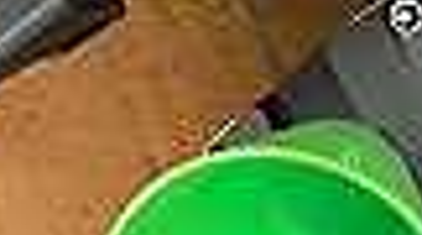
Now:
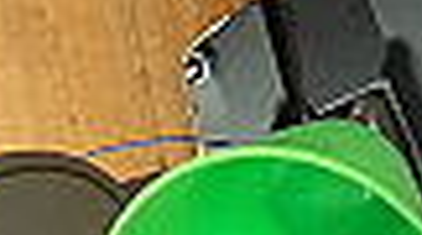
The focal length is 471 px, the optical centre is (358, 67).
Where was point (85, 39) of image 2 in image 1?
[86, 135]
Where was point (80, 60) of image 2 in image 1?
[84, 154]
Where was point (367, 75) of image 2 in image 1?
hidden
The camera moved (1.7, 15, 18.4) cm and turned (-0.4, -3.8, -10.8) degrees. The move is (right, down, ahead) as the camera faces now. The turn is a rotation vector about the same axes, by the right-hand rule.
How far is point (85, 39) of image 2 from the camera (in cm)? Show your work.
Match in image 1: (86, 135)
Lens distortion: small
With the camera's turn undone = (86, 135) rotated by (0.4, 3.8, 10.8) degrees = (119, 82)
Disparity in y = 82 - 39 = 43 px
Pixels from centre = 82 - 67 = 15 px
Depth = (focal length * move down - pixels from centre * move ahead) / disparity = (471 * 15 - 15 * 18.4) / 43 = (7065 - 276) / 43 = 6789 / 43 = 157.9 cm
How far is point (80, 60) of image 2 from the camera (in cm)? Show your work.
Match in image 1: (84, 154)
Lens distortion: small
With the camera's turn undone = (84, 154) rotated by (0.4, 3.8, 10.8) degrees = (114, 100)
Disparity in y = 100 - 60 = 40 px
Pixels from centre = 100 - 67 = 33 px
Depth = (focal length * move down - pixels from centre * move ahead) / disparity = (471 * 15 - 33 * 18.4) / 40 = (7065 - 607.2) / 40 = 6457.8 / 40 = 161.4 cm
